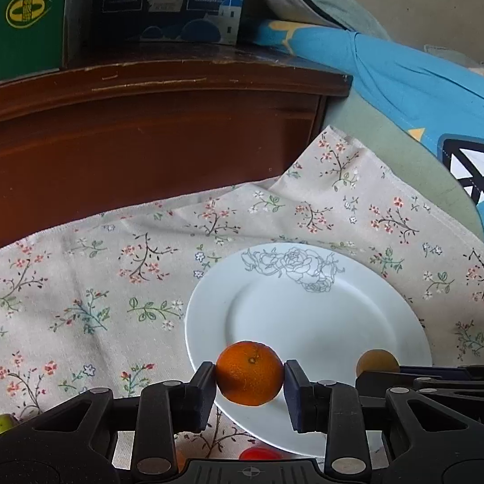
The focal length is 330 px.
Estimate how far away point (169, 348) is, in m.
0.236
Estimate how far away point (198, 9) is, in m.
0.352
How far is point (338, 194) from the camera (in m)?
0.381
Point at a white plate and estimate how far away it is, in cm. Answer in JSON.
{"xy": [312, 303], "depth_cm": 28.4}
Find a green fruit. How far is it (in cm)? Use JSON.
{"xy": [2, 422], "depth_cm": 14.8}
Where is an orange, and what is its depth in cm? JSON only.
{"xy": [250, 371], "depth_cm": 13.7}
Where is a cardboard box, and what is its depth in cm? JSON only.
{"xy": [203, 11], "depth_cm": 35.6}
